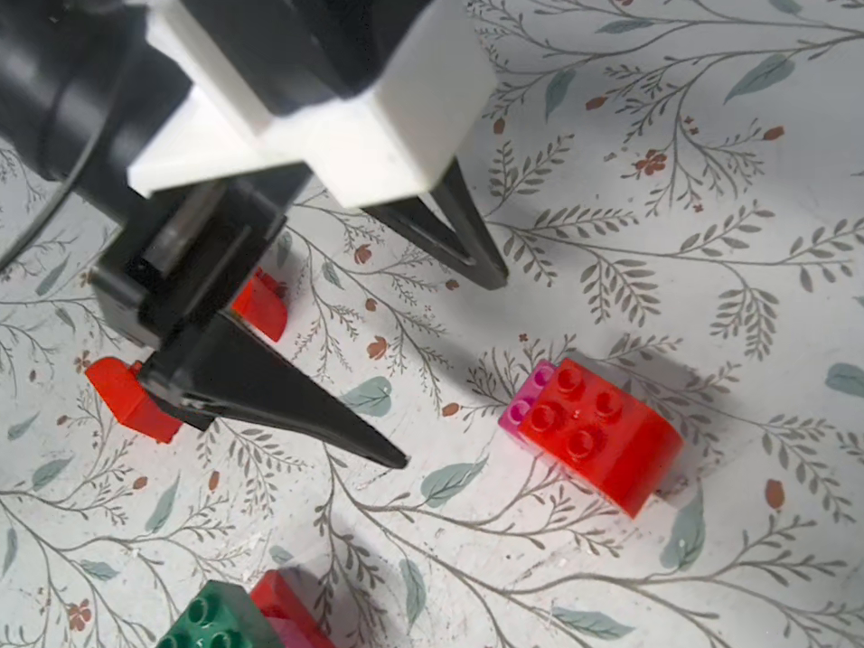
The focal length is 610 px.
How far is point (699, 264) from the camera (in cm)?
25.9
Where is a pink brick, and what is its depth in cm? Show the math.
Position in the image: (538, 382)
Edges: (507, 433), (544, 362)
Size in pixels = √((544 − 507)² + (433 − 362)²) = 80 px
Actual size ≈ 3.1 cm
Distance from the camera = focal length × actual size ÷ size in pixels = 610 × 3.1 ÷ 80 = 23.6 cm
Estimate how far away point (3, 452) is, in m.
0.375
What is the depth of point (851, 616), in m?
0.198
